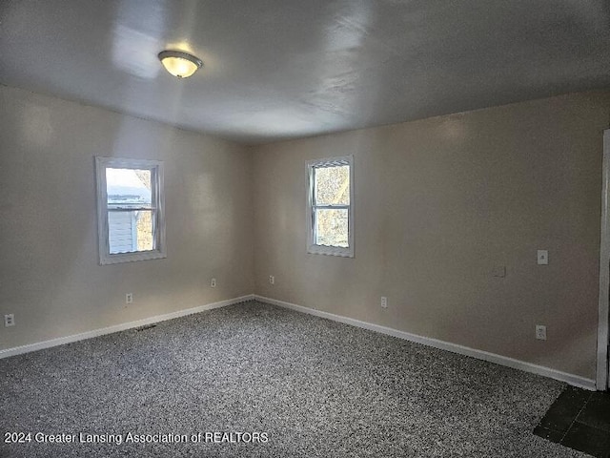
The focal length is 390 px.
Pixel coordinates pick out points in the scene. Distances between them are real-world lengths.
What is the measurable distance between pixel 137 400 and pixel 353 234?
2.81 m

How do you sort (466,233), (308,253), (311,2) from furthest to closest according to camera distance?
(308,253) → (466,233) → (311,2)

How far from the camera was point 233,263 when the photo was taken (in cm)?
576

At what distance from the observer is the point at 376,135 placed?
434 centimetres

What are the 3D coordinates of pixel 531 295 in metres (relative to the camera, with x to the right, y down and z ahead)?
(1.93, 0.56, 3.29)

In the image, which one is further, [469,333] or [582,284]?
[469,333]

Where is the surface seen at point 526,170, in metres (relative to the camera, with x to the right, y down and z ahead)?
(1.86, -0.49, 3.25)

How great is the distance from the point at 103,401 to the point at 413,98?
3.45 m

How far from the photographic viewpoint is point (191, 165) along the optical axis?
5.20 meters

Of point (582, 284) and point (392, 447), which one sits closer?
point (392, 447)

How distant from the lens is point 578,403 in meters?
2.78

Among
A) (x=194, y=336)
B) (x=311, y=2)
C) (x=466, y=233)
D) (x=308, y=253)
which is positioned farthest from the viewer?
(x=308, y=253)

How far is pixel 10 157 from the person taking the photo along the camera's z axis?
12.4 feet

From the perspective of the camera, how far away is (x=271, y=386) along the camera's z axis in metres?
3.08

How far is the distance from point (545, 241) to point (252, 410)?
8.77 feet

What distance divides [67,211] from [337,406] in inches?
135

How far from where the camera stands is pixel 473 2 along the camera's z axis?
1.87m

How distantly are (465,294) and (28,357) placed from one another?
14.0 feet

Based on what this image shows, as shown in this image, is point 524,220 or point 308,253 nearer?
point 524,220

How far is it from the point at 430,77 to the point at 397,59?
0.41 metres

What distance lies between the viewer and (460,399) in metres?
2.83

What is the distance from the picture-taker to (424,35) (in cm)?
224

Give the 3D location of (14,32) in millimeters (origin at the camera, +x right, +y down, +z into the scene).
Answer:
(-1969, -1329, 2621)
